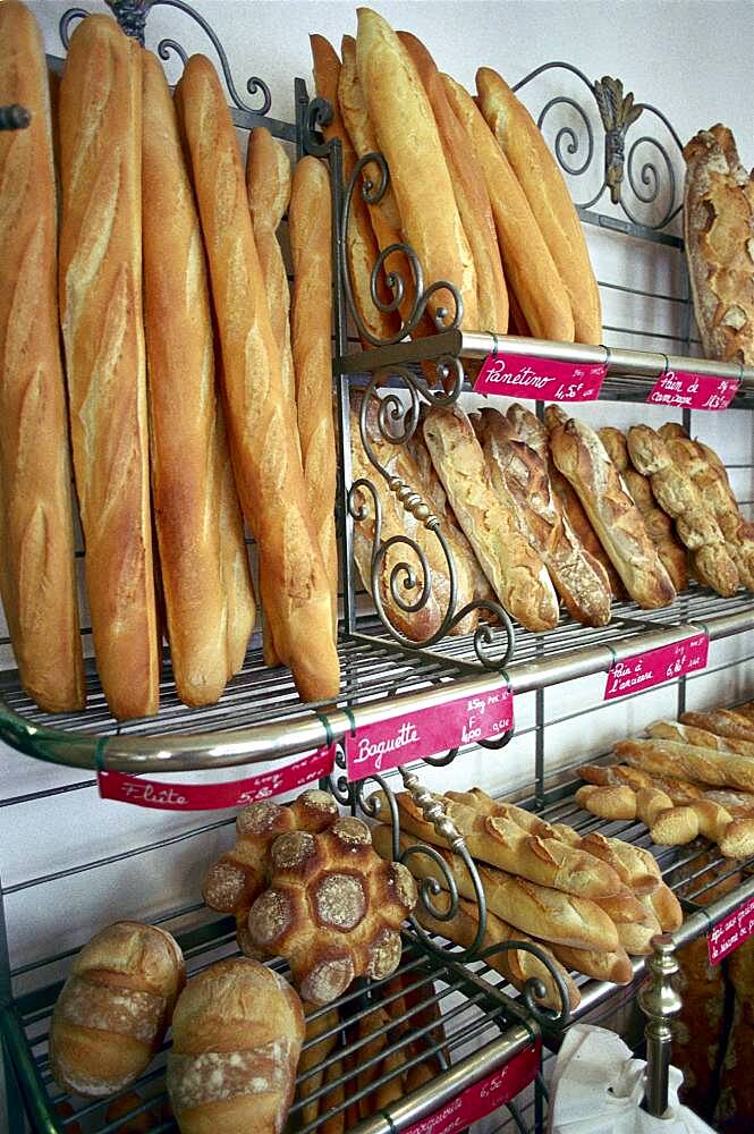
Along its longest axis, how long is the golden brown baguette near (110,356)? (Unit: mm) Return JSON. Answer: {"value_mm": 625}
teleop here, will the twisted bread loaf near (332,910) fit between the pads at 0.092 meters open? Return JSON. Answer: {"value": false}
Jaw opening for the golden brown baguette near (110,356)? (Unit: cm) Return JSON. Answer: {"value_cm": 6.1}
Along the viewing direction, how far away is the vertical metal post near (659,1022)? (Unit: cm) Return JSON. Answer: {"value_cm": 98.1}
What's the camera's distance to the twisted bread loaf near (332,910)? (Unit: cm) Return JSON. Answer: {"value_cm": 105.7}
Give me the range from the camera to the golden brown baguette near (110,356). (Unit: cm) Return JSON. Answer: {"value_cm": 92.2}
